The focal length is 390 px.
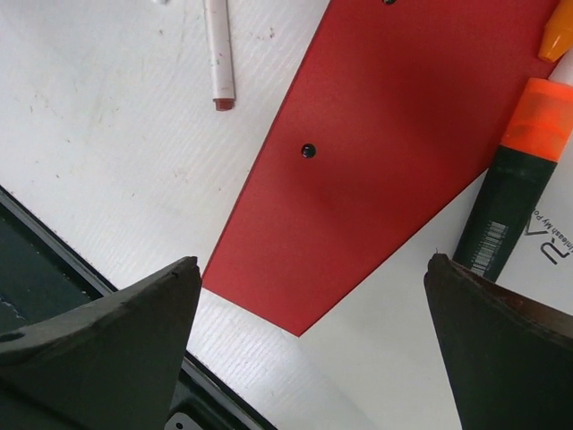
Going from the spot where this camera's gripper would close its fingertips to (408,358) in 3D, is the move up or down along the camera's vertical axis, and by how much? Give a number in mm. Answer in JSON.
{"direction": "down", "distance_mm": 67}

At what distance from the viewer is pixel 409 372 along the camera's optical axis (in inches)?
8.98

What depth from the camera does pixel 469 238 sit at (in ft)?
0.62

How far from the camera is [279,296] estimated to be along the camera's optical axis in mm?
242

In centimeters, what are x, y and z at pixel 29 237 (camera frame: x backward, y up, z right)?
(-32.3, -1.8, -20.4)

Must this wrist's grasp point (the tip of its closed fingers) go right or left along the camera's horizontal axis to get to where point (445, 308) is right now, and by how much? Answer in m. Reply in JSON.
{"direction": "right", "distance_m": 0.042}

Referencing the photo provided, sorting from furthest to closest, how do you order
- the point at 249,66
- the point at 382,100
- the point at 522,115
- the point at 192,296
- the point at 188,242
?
1. the point at 188,242
2. the point at 249,66
3. the point at 382,100
4. the point at 522,115
5. the point at 192,296

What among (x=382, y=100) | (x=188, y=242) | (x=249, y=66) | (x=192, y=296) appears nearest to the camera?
(x=192, y=296)

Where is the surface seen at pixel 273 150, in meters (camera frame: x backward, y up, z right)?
(-0.219, 0.036, -0.007)

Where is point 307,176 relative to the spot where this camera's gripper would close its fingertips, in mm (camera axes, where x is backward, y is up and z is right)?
(-69, 40, 2)

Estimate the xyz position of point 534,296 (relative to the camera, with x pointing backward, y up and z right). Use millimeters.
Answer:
(-195, -43, 133)

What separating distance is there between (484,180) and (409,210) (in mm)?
41

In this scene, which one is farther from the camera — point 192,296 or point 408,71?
point 408,71

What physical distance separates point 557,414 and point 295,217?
0.559 feet

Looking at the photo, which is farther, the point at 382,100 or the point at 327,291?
the point at 327,291

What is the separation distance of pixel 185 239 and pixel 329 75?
14.7cm

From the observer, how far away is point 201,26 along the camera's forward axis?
235 mm

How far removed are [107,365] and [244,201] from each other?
5.97 inches

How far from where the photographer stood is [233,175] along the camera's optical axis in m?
0.25

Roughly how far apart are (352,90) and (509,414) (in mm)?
161

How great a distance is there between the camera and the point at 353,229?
21.8cm

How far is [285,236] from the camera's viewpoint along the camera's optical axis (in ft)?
0.76

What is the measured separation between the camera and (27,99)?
286 mm

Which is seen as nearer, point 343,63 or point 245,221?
point 343,63

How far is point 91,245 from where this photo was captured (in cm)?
29.9

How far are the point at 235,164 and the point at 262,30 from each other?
8.0 centimetres

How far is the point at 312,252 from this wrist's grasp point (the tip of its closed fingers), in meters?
0.08
